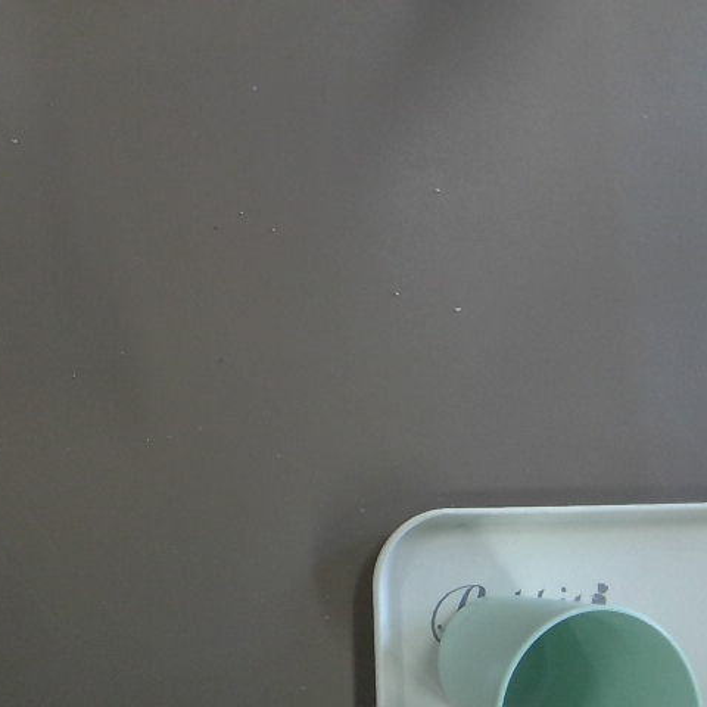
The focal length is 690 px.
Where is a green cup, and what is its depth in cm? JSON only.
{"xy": [514, 651], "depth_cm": 23.4}
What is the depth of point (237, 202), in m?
0.329
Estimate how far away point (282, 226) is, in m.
0.331
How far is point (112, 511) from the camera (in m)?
0.299
